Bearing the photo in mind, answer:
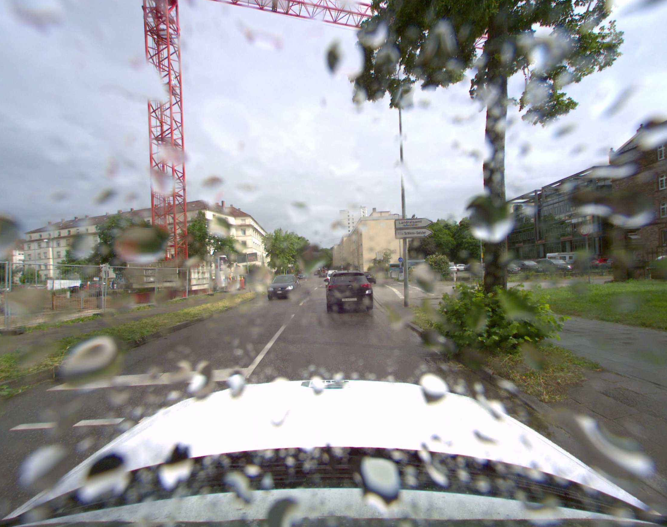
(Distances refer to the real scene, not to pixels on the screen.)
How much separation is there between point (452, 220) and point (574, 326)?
5503 mm

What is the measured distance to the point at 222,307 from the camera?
13.5 meters

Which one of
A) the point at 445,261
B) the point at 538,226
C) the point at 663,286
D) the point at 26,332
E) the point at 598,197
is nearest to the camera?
the point at 26,332

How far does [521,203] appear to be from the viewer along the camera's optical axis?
75173 millimetres

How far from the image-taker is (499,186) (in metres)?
5.16

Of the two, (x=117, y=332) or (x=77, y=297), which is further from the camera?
(x=77, y=297)

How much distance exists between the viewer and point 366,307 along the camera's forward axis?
34.4 ft

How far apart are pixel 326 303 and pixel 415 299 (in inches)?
193

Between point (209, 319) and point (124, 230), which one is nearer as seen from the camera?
point (209, 319)

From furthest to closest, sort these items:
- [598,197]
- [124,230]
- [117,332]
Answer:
[598,197] → [124,230] → [117,332]

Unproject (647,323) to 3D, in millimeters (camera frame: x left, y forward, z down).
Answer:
(-6286, 6132, 1212)

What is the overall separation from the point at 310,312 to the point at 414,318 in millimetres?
3909

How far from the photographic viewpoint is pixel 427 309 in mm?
9792

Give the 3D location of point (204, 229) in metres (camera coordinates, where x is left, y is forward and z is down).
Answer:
(14.83, 32.87, -3.78)

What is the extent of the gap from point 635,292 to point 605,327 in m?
5.55

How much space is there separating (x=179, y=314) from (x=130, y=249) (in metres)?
32.7

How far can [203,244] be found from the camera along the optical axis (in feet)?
109

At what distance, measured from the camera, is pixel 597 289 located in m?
11.5

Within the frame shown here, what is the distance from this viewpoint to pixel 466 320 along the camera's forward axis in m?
5.15

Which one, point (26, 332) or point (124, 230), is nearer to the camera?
point (26, 332)

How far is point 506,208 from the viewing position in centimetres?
527

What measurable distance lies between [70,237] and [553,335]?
10150cm

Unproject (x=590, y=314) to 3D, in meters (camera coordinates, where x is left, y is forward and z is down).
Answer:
(-6.25, 7.37, 1.24)
